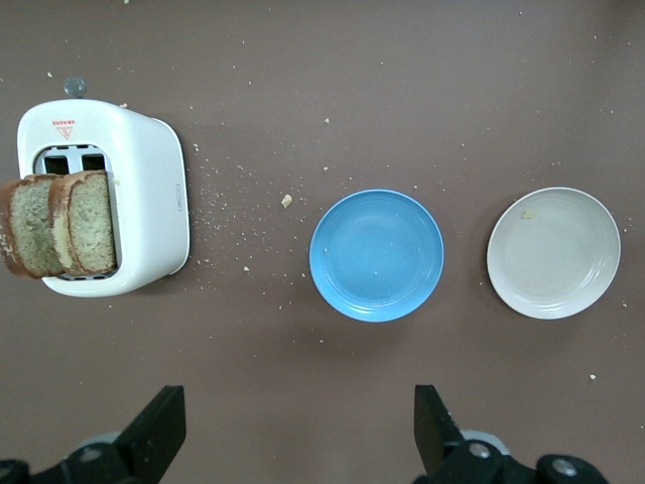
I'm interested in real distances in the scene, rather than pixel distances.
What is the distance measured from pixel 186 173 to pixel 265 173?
117 millimetres

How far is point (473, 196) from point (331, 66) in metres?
0.281

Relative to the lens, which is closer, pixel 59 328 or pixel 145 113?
pixel 145 113

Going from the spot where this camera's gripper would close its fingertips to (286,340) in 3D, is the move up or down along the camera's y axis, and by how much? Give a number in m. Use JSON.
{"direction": "down", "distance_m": 0.086}

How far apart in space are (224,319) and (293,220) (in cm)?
19.1

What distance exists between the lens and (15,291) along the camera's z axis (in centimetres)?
60.9

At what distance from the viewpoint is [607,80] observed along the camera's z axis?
1.827ft

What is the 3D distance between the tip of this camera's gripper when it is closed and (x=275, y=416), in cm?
52.2

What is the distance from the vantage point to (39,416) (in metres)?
0.638

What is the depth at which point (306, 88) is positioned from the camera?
56.2 cm

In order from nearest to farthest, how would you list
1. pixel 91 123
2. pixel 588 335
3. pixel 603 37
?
pixel 91 123 < pixel 603 37 < pixel 588 335

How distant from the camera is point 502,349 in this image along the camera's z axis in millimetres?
613

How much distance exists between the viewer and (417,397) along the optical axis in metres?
0.148

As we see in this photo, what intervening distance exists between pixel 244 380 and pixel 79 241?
1.129 feet

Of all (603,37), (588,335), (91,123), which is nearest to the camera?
(91,123)

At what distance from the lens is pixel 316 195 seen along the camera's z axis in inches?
22.96

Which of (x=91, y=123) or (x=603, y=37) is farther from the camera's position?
(x=603, y=37)

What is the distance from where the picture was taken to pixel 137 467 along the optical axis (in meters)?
0.113

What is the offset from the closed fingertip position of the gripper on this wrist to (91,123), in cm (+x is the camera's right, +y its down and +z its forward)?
(-24.2, -19.4, 25.2)

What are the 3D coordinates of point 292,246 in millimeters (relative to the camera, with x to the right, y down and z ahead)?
(-50, 0, 594)

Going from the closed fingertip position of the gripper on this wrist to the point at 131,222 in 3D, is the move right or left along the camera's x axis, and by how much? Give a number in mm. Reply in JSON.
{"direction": "left", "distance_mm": 208}

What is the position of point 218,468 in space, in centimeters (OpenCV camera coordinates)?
(-18.0, 37.2, 64.8)

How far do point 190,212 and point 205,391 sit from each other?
0.950 ft

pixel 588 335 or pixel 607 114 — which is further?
pixel 588 335

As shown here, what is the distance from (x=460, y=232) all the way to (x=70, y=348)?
64.1cm

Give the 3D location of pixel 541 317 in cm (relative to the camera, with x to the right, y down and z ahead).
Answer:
(32.3, 10.6, 58.2)

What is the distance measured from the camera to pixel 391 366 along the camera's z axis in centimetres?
62.0
